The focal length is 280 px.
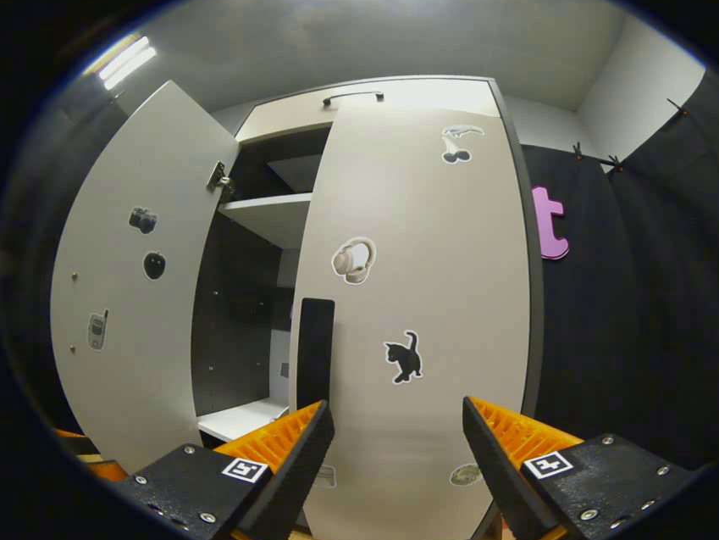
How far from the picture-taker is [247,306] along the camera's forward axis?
1.942ft

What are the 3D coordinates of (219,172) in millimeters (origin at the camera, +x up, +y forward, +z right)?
(217, 455, -284)

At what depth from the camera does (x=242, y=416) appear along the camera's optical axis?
17.40 inches

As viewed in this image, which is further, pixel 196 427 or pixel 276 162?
pixel 276 162

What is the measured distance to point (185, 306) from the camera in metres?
0.404

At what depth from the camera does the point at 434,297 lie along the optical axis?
0.261 m

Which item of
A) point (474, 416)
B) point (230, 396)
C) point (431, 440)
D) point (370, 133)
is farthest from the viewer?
point (230, 396)

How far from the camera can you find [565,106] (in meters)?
1.183

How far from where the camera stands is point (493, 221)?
0.272 metres

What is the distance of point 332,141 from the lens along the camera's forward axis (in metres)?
0.366

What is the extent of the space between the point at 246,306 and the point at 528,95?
86.08 inches

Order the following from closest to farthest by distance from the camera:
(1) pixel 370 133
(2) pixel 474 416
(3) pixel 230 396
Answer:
(2) pixel 474 416 → (1) pixel 370 133 → (3) pixel 230 396

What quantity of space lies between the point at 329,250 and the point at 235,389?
468mm

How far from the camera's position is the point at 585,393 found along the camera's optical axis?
482 mm

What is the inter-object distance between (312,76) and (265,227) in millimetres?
1705

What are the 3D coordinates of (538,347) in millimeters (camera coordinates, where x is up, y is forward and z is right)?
(-92, 222, 181)

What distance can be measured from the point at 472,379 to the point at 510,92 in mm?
2093

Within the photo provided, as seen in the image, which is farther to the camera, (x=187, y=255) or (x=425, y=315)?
(x=187, y=255)

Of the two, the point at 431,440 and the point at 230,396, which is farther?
the point at 230,396

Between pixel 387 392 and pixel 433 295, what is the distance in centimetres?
12.0

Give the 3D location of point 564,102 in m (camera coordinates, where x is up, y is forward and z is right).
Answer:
(1.422, 1.155, 1.424)

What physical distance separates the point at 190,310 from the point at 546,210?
976mm

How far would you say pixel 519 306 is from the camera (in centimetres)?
23.9
